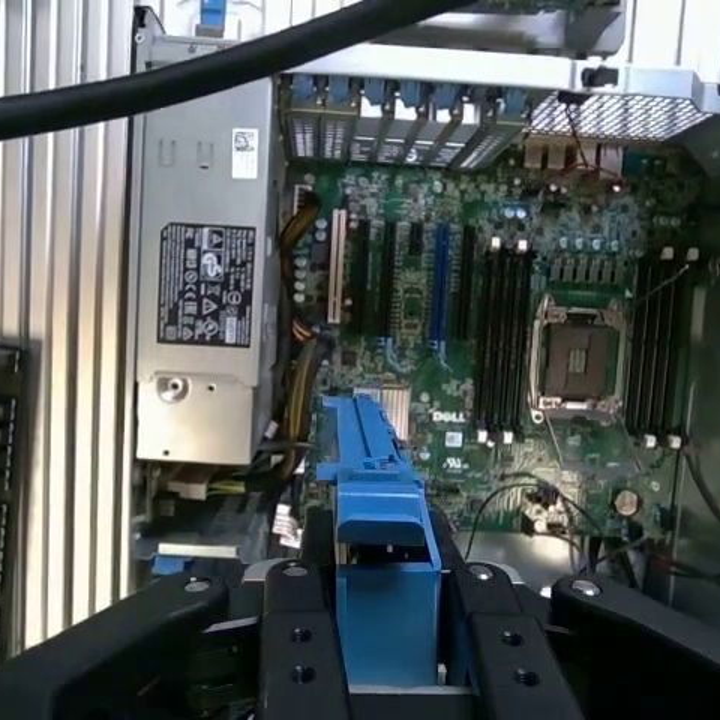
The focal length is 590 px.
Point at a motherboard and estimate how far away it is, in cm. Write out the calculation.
Location: (510, 300)
Opposite edges: (324, 329), (685, 340)
Span in pixels = √((685 - 324)² + (340 - 329)²) = 361 px
Actual span ≈ 29.3 cm
Distance = focal length × actual span / span in pixels = 590 × 29.3 / 361 = 47.9 cm
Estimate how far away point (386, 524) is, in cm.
11.4
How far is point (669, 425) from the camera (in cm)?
47.7
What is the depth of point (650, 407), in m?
0.477
